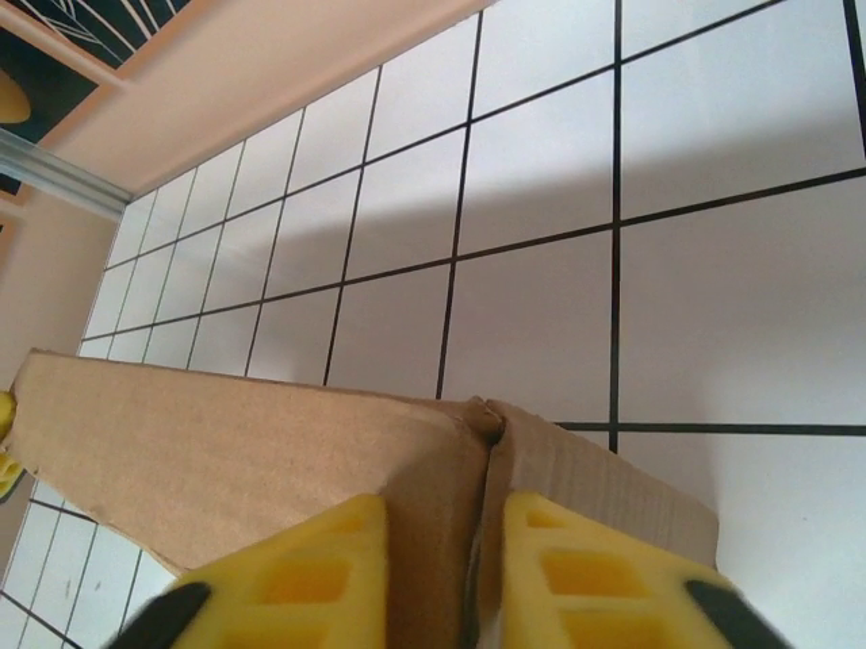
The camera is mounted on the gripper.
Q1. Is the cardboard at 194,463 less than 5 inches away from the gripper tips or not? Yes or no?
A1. yes

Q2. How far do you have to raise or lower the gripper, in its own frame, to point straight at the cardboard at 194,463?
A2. down 1.0 inches

